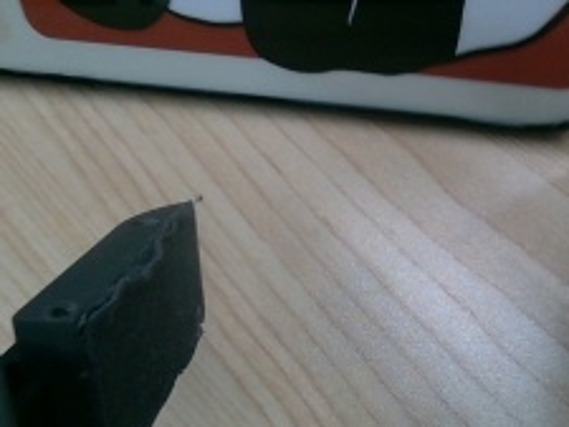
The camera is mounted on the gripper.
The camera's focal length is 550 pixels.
1. Determine whether the surface at <496, 360> or the surface at <104, 82> is closer to the camera.
the surface at <496, 360>
2. What is the depth value of the surface at <140, 34> in millimetres?
142 mm
3. Give me the depth of the surface at <226, 51>. [millimetres]
138 mm
